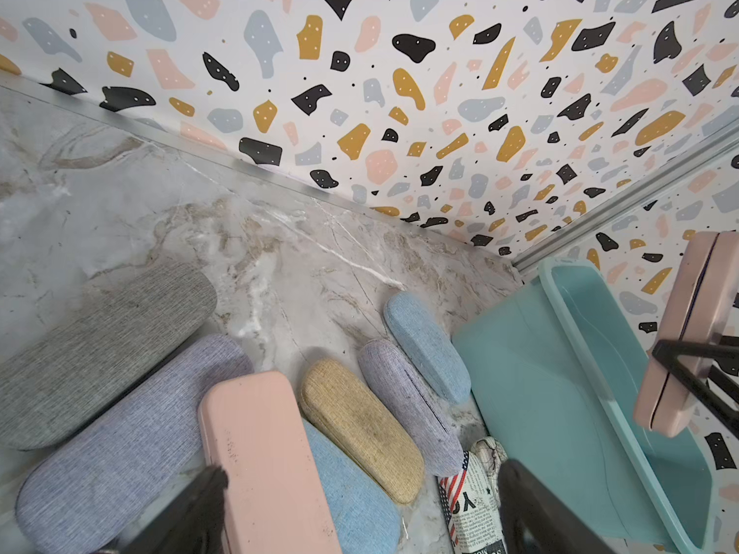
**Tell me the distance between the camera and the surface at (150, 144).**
351 mm

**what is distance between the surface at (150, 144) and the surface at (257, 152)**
126 mm

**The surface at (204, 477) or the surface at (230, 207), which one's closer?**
the surface at (204, 477)

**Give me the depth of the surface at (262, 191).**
416 mm

